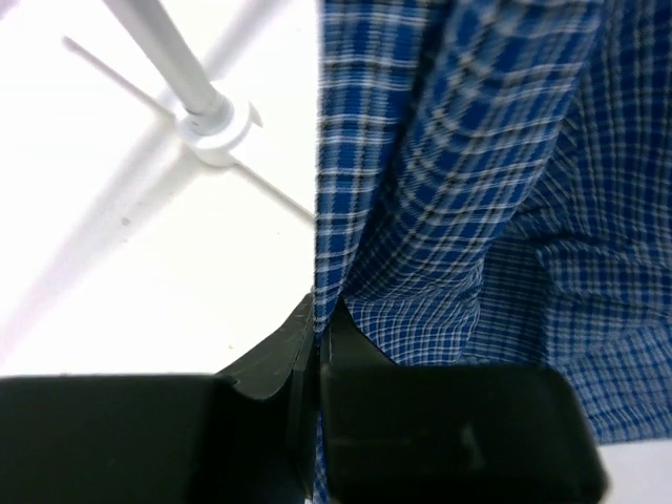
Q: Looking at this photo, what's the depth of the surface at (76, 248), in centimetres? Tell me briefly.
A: From the viewpoint of this photo, the surface at (76, 248) is 32 centimetres away.
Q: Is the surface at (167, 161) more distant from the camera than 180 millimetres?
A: Yes
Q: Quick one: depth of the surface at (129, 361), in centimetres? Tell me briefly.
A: The distance from the camera to the surface at (129, 361) is 29 centimetres.
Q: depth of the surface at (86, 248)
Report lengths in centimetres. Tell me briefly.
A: The camera sees the surface at (86, 248) at a depth of 32 centimetres.
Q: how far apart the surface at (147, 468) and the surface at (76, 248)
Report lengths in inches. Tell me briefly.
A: The distance of the surface at (147, 468) from the surface at (76, 248) is about 14 inches.
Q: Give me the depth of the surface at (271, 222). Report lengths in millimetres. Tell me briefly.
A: The surface at (271, 222) sits 302 millimetres from the camera.
